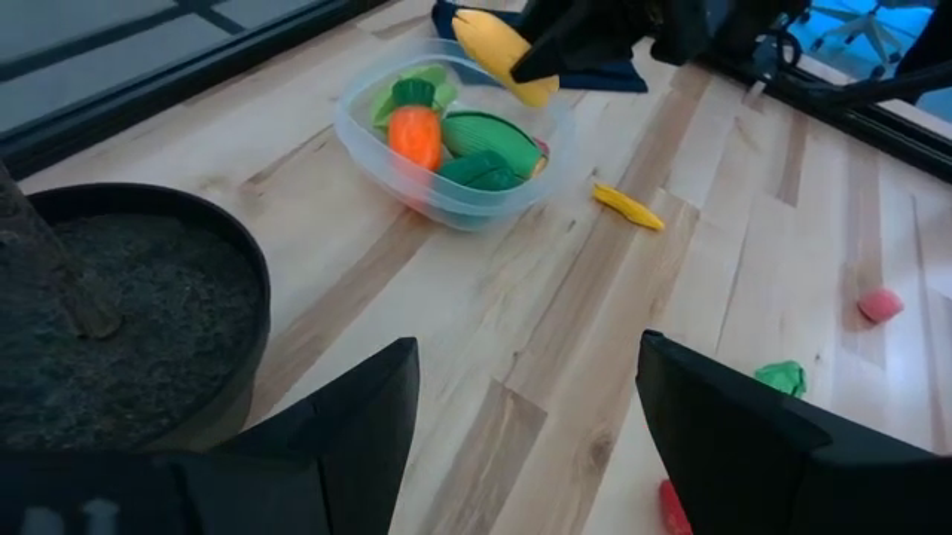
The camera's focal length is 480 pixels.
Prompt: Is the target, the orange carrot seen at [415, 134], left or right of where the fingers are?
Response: Left

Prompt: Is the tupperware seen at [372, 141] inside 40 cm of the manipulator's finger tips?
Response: Yes

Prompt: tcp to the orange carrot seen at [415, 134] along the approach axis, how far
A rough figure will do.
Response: 10 in

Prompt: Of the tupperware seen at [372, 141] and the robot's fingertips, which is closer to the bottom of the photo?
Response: The robot's fingertips

